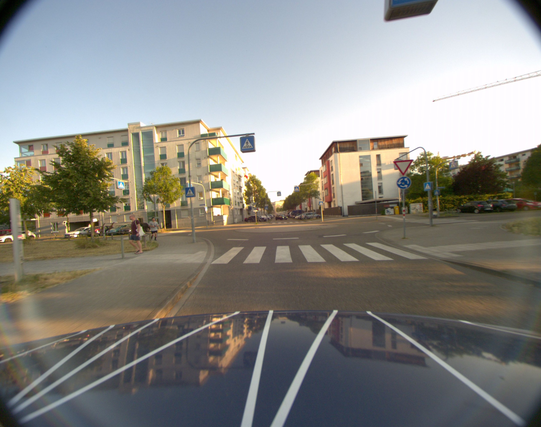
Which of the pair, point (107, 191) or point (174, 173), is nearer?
point (107, 191)

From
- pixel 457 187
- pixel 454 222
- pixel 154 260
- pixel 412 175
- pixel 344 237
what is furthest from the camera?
pixel 457 187

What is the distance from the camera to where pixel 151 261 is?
7.28 metres

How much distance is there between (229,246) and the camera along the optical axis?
390 inches

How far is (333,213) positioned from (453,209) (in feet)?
61.0

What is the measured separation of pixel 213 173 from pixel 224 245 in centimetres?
2503

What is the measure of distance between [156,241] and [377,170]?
126ft

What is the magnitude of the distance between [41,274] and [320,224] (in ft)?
77.4

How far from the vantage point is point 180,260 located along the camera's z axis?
7.22 m

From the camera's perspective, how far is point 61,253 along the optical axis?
11.3 m

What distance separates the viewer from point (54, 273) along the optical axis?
256 inches

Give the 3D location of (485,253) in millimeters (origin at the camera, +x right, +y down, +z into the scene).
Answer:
(6898, 1216, 6128)

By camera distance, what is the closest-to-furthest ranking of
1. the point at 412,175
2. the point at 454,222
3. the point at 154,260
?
the point at 154,260 < the point at 454,222 < the point at 412,175

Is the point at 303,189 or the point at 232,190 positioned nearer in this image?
the point at 303,189

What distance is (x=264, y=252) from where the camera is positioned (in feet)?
27.0

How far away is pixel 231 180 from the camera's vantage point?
131 feet

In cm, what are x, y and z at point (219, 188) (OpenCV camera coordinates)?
(-877, -451, 3175)

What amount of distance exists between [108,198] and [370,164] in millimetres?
40231

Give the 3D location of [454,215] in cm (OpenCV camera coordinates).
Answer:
(2096, 1, 2172)

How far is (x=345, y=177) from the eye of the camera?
3706 cm

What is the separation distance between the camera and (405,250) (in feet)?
24.4

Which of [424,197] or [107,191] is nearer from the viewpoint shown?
[107,191]

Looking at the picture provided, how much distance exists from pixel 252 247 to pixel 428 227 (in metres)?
14.6
